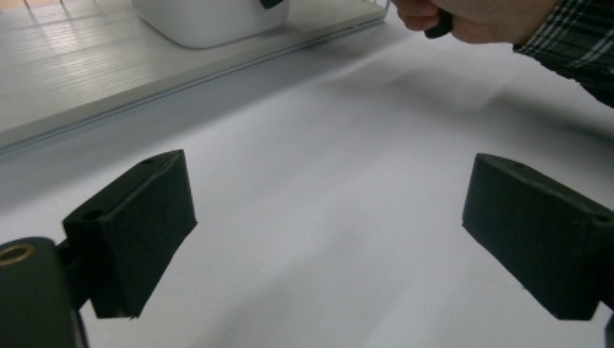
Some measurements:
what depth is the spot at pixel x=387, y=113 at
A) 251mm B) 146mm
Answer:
A
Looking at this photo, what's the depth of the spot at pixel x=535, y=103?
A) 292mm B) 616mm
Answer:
A
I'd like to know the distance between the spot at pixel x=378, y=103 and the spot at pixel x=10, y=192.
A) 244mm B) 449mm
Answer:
A
